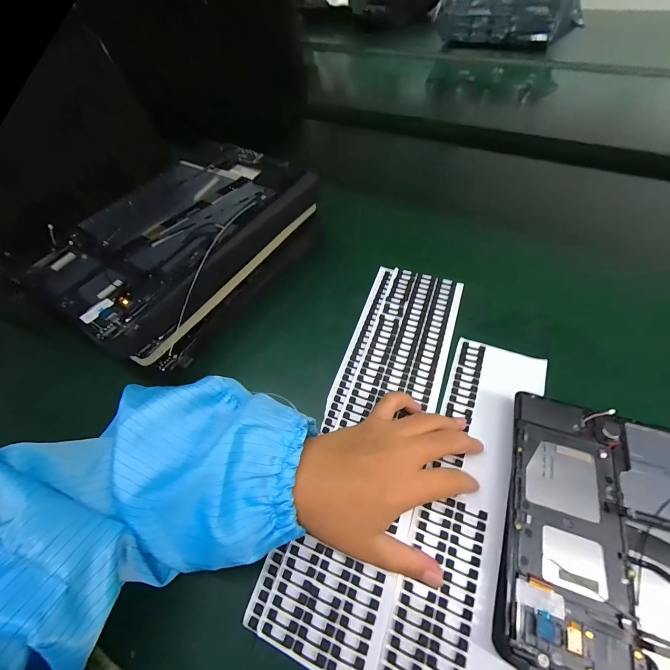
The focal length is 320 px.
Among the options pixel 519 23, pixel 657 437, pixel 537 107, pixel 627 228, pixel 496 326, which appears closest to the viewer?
pixel 657 437

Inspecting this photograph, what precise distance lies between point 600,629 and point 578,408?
12.1cm

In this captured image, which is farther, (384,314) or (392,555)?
(384,314)

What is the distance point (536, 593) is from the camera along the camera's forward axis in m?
0.17

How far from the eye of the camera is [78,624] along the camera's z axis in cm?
14.7

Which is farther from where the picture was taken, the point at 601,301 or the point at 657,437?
the point at 601,301

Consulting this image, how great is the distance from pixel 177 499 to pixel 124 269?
0.617 ft

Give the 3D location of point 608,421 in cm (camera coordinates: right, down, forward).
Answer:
(18.6, 5.9, 21.6)

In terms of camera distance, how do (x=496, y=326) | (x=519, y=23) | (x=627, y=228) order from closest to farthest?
(x=496, y=326), (x=627, y=228), (x=519, y=23)

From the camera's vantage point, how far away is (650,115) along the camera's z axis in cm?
67.9

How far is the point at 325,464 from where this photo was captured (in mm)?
200

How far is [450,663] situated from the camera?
177mm

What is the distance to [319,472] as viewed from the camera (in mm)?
197

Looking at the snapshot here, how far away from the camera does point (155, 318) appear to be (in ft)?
0.77

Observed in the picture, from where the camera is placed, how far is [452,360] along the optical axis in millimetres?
280

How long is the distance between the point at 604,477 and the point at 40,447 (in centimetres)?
36.1

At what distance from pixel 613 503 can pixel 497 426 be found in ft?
0.25

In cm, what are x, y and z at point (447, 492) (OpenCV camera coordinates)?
(7.1, 9.9, 20.0)

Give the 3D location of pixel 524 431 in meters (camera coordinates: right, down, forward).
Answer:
(0.131, 0.067, 0.219)

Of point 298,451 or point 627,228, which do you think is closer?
point 298,451

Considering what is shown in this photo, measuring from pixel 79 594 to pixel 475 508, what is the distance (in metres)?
0.23

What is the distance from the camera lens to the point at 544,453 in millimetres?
212

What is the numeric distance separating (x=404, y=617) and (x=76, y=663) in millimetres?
169
